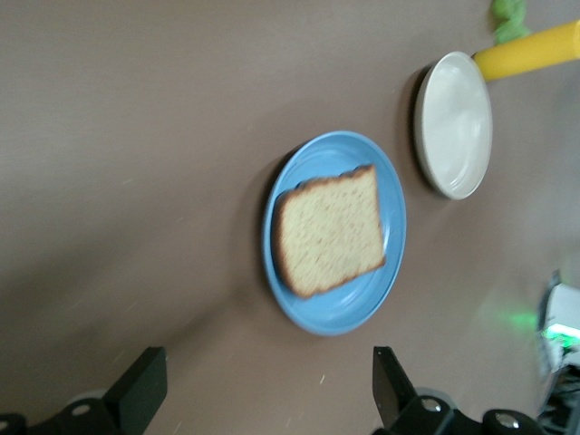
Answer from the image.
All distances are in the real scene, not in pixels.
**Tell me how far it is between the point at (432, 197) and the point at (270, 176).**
about 27.9 centimeters

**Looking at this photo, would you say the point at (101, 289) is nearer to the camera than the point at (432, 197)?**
yes

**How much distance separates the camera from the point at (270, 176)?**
about 31.4 centimeters

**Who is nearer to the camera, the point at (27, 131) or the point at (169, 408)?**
the point at (27, 131)

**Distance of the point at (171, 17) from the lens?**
about 25.2 centimeters

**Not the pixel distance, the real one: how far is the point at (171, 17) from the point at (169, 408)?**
about 29.1 centimeters

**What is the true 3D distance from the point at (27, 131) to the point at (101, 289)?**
about 10.6 centimeters

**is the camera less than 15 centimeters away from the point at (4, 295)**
no

